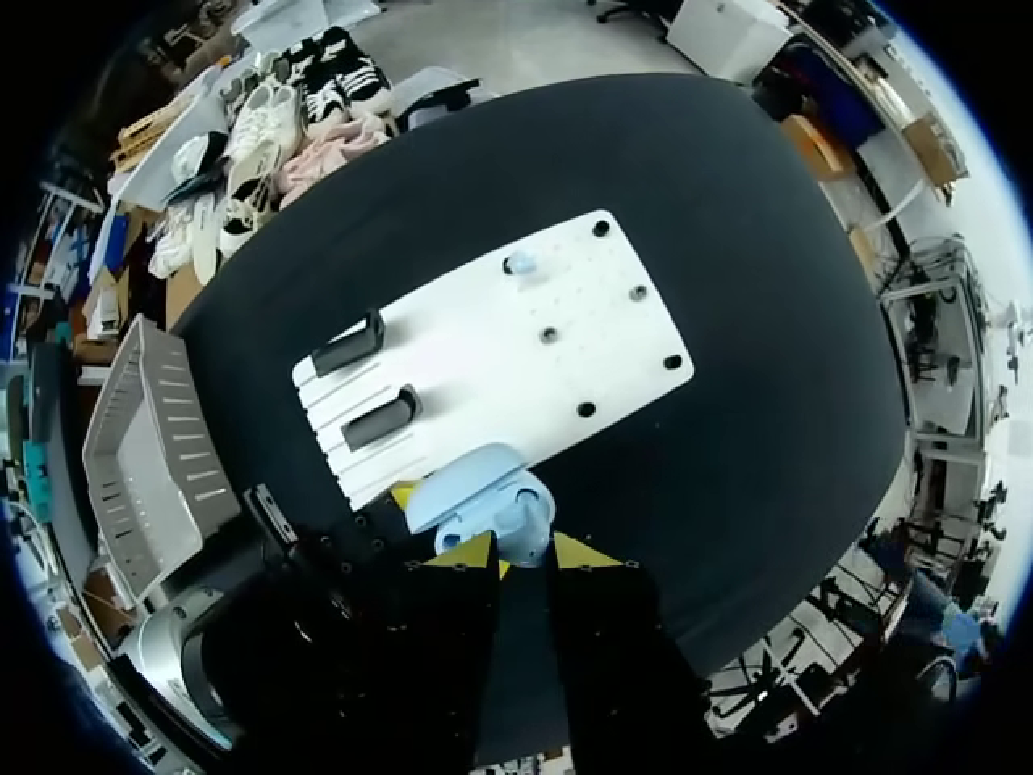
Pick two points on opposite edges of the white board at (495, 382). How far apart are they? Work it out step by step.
Physical size ~ 15.8 cm
Edge pixels: (443, 276), (536, 463)
Apparent size = sqrt((536 - 443)**2 + (463 - 276)**2) = 209 px
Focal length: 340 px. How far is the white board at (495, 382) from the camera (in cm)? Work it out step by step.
Distance = focal length * physical size / apparent size = 340 * 15.8 / 209 = 25.7 cm
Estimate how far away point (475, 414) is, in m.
0.246
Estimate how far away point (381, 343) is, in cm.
23.0
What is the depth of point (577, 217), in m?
0.252
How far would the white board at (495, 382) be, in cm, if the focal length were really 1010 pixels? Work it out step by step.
Distance = focal length * physical size / apparent size = 1010 * 15.8 / 209 = 76.4 cm
